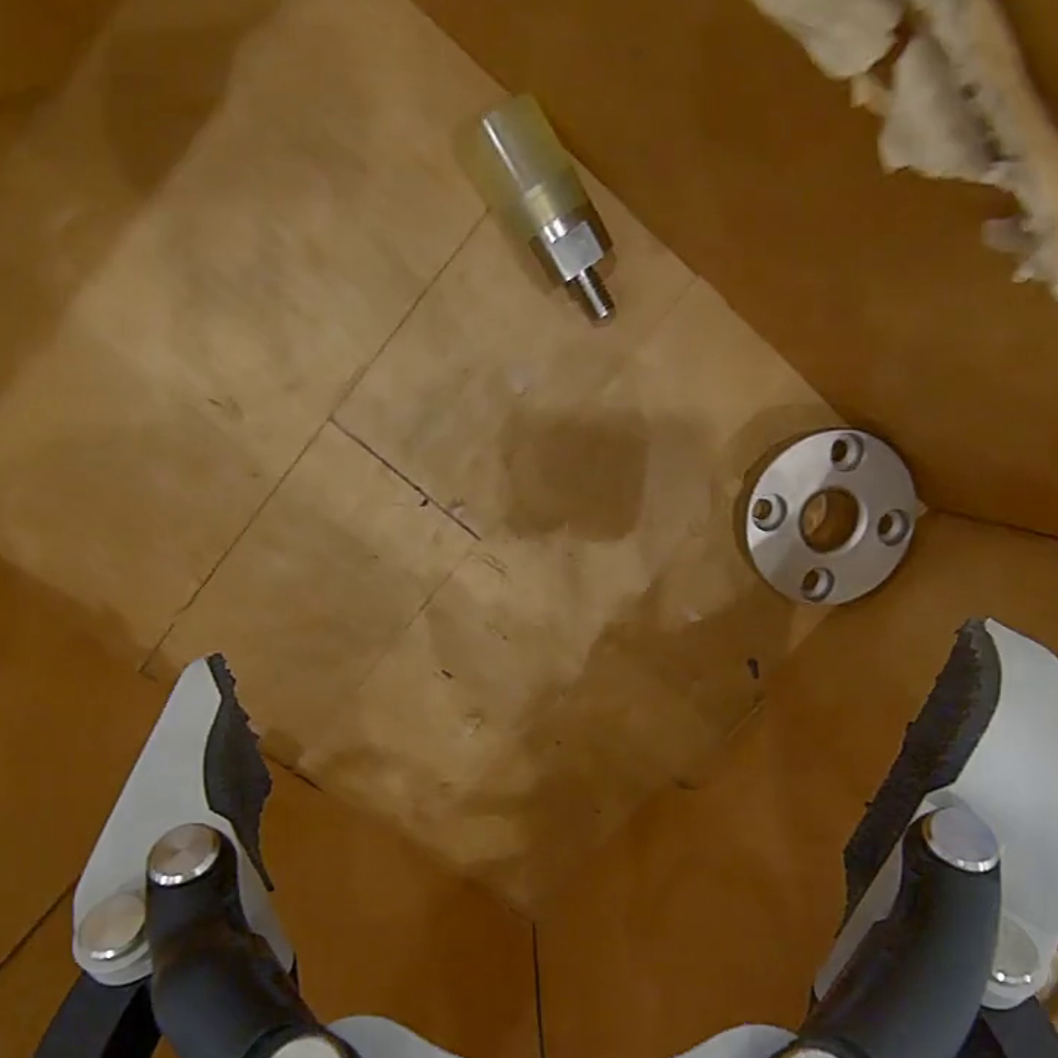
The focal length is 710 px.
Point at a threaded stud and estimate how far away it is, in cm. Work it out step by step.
Location: (543, 206)
Edge pixels: (518, 234), (585, 190)
Apparent size = sqrt((585 - 518)**2 + (234 - 190)**2) = 80 px
True size ~ 2.3 cm
Distance = focal length * true size / apparent size = 710 * 2.3 / 80 = 20.4 cm
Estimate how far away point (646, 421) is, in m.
0.24
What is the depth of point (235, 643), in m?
0.24
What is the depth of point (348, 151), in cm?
21.0
